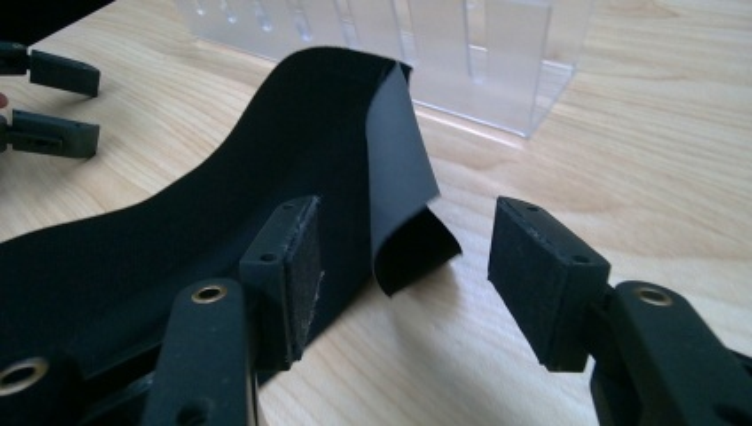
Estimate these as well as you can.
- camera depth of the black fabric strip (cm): 18
